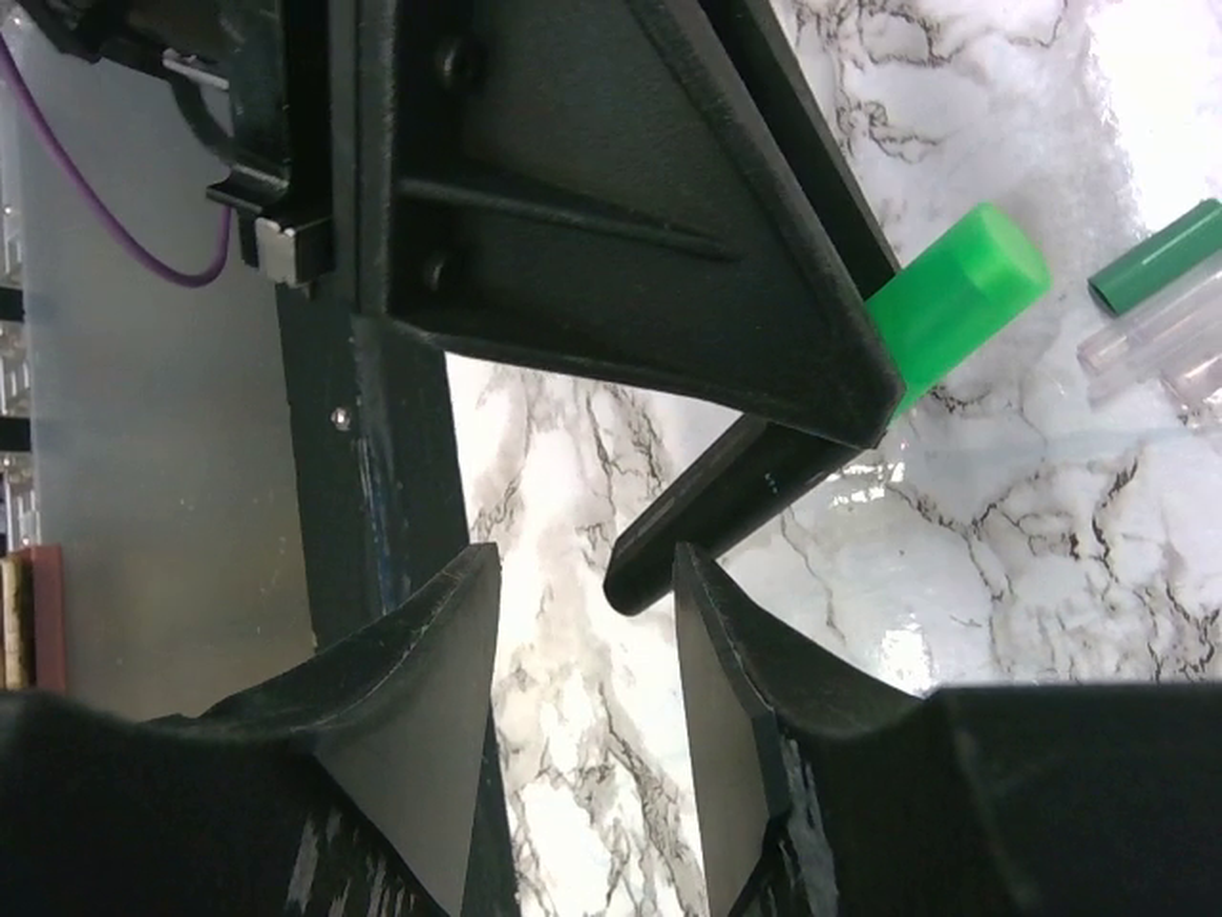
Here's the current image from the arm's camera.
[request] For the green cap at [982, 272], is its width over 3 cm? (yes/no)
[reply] No
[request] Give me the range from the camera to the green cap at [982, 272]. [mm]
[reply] The green cap at [982, 272] sits about 104 mm away.
